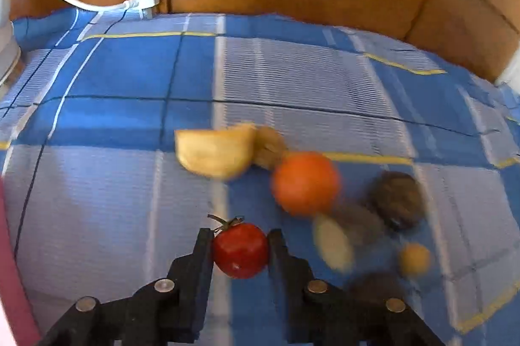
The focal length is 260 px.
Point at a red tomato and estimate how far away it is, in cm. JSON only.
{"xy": [239, 247], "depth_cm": 10.5}
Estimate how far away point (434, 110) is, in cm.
24.6
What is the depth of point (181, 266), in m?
0.089
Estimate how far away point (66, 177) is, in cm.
14.9
